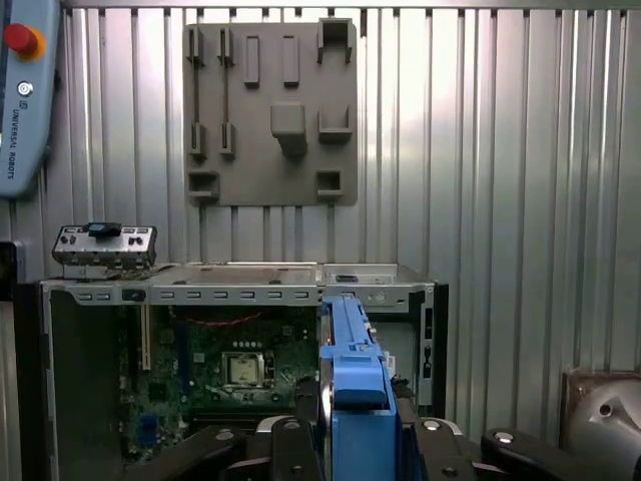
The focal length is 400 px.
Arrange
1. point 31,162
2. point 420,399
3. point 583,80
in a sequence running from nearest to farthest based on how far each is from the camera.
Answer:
point 420,399, point 31,162, point 583,80

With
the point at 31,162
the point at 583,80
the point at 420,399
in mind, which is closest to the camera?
the point at 420,399

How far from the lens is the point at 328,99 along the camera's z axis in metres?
0.475

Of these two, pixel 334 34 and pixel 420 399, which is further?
pixel 334 34

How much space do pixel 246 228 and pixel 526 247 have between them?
0.350 meters

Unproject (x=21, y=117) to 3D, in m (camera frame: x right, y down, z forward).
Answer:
(-0.340, -0.145, 0.446)

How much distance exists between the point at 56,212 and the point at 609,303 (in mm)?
708

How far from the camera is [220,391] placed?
48.8cm

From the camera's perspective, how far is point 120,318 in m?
0.482

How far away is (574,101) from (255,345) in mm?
494

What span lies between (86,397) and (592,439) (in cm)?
57.9

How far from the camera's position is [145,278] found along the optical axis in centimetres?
36.3

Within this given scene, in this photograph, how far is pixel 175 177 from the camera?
0.488 m

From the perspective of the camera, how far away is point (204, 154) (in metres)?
0.470

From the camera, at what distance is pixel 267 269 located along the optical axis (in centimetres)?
43.1

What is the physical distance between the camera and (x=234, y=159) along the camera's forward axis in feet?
1.575

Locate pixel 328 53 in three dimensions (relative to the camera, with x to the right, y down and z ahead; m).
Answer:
(0.009, -0.230, 0.472)

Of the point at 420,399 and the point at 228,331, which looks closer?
the point at 420,399

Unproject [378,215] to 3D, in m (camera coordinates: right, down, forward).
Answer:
(0.072, -0.037, 0.495)

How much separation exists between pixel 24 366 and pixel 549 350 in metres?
0.569

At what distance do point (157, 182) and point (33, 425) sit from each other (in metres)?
0.281

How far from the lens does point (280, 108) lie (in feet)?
1.122

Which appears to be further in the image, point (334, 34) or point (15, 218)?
point (15, 218)
